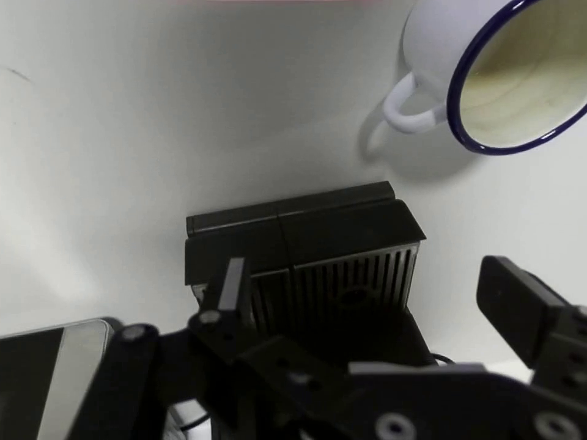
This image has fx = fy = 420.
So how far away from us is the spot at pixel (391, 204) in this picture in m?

0.319 m

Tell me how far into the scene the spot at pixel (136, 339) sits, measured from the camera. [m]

0.103 m

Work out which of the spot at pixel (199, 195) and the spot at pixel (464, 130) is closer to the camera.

The spot at pixel (464, 130)

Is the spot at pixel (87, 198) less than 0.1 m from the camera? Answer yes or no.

No

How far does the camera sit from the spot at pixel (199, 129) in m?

0.286 m

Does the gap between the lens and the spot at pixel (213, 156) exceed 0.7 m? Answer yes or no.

No

